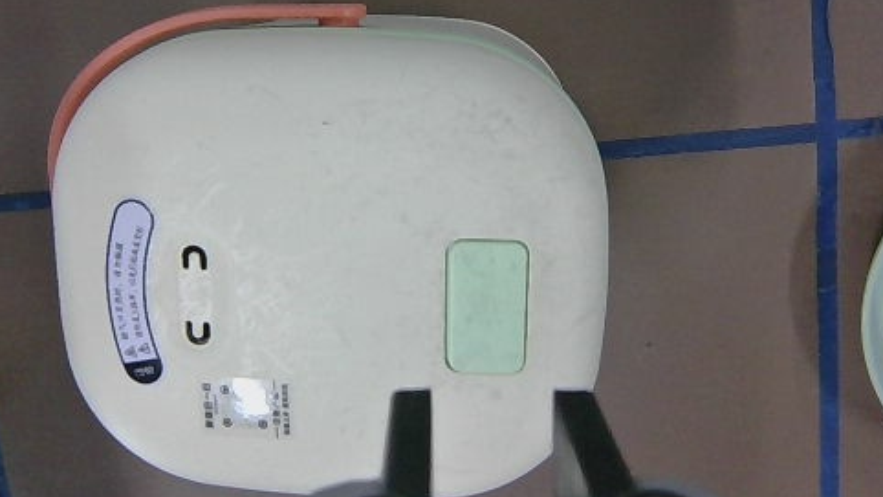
Determine the physical width of the button at x=488, y=272. Tell me briefly.
Answer: The button at x=488, y=272: about 0.025 m.
What depth does the camera see the button at x=488, y=272 at? Tell me briefly.
Answer: 0.262 m, roughly.
